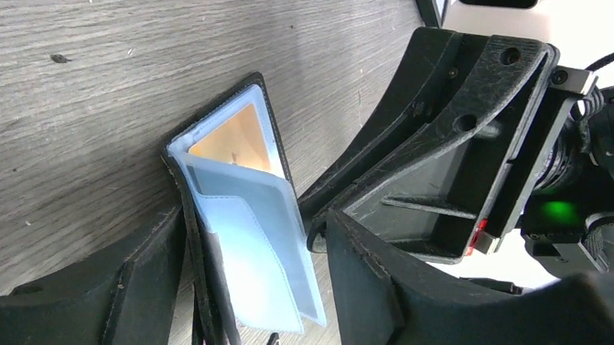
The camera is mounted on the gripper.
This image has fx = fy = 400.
remaining TCP advance to the orange-tan credit card (inches)?

2.6

Could you work out how far sideways the hand needs to shift to line up with the orange-tan credit card (inches)? Positive means right.

-0.5

